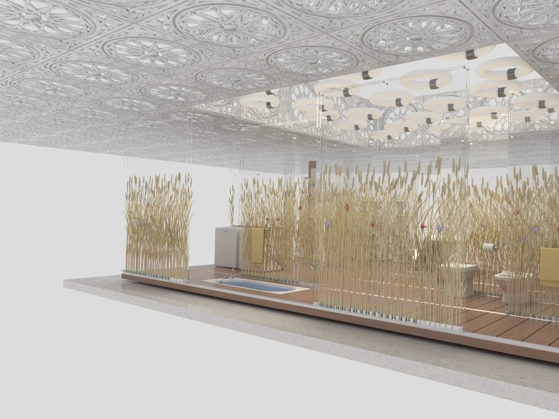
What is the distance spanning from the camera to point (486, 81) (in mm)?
6977

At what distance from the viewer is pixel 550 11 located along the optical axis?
153 inches

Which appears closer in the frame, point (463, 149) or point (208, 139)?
point (463, 149)

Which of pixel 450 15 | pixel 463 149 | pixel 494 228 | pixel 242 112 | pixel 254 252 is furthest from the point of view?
pixel 242 112

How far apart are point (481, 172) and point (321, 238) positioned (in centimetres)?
286

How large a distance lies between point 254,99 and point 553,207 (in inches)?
188

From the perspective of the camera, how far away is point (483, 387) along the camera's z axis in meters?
3.90

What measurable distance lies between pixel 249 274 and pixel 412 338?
3.77 meters

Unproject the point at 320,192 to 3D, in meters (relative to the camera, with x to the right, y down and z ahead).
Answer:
(0.50, -0.20, 5.83)

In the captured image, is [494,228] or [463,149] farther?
[494,228]

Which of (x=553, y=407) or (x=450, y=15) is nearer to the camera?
(x=553, y=407)

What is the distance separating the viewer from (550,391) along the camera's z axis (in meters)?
3.61

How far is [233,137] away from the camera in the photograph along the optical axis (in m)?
10.8

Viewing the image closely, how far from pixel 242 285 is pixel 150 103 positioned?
10.5 feet

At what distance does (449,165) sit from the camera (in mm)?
4811

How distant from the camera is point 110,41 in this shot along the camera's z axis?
4834 millimetres

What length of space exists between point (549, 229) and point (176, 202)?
5194 millimetres

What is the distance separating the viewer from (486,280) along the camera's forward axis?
696cm

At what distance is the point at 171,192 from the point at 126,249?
1.62 m

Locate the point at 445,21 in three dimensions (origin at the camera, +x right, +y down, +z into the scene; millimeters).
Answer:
(1426, -1618, 4166)

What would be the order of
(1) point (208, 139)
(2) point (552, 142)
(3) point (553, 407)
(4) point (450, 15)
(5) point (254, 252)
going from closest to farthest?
(3) point (553, 407) → (4) point (450, 15) → (2) point (552, 142) → (5) point (254, 252) → (1) point (208, 139)

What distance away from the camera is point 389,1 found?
379 cm

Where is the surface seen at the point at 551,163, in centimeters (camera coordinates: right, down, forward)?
(299, -50, 533)
